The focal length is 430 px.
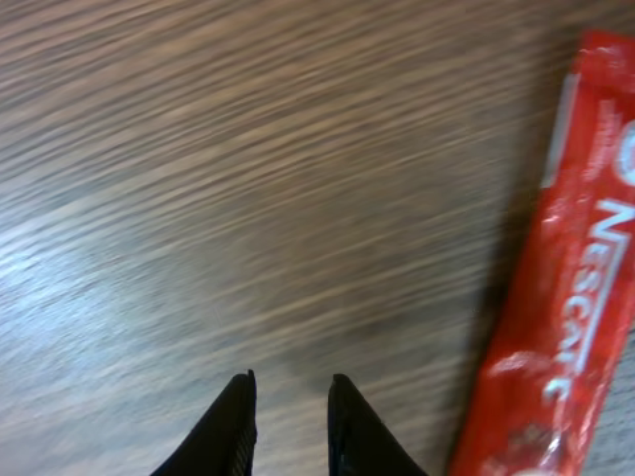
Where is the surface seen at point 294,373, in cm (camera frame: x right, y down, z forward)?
(-0.7, 3.8, 11.9)

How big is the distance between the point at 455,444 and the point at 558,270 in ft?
0.182

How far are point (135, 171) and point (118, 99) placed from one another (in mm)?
19

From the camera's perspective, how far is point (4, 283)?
0.379 feet

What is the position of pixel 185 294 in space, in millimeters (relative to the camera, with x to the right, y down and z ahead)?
(-36, 15, 116)

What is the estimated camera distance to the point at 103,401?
0.120m

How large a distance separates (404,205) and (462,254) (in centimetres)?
2.0

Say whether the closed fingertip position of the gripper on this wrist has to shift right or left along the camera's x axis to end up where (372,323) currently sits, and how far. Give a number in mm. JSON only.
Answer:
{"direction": "right", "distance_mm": 20}

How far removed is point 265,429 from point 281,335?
0.028m

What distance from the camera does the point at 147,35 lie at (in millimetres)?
107

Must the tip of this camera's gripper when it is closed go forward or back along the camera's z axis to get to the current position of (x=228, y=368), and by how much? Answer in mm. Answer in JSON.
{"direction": "forward", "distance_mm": 24}

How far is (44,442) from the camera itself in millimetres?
122

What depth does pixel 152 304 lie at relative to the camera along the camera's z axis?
11.6 cm

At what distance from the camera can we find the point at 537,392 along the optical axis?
0.370 feet

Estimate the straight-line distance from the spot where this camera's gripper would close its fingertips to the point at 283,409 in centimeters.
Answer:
2.9

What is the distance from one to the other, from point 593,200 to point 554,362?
41 mm

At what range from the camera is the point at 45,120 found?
110 mm

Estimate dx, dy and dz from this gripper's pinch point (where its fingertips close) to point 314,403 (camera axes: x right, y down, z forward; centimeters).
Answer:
(0.5, 1.2, 2.5)

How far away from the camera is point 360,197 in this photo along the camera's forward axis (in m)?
0.113

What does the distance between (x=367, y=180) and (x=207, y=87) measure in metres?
0.048

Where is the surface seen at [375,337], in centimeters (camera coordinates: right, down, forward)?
(1.5, 2.7, 11.8)

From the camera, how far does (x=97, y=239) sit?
11.4 cm
